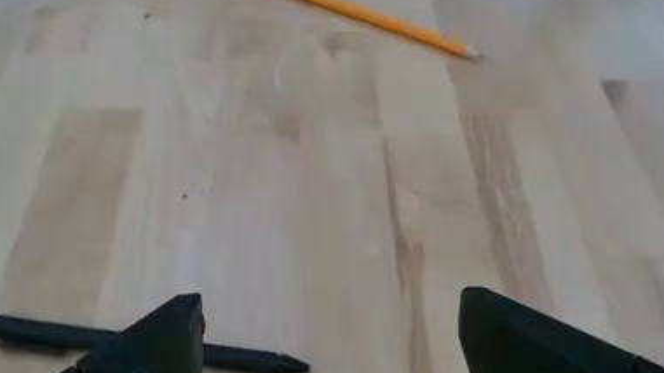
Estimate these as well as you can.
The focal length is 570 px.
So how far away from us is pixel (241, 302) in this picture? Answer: The z-distance from the camera to pixel (241, 302) is 25.3 centimetres.
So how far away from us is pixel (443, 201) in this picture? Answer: The z-distance from the camera to pixel (443, 201) is 30.0 centimetres.
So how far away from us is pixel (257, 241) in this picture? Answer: The z-distance from the camera to pixel (257, 241) is 27.5 centimetres.
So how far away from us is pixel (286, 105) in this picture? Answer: The z-distance from the camera to pixel (286, 105) is 33.7 centimetres.
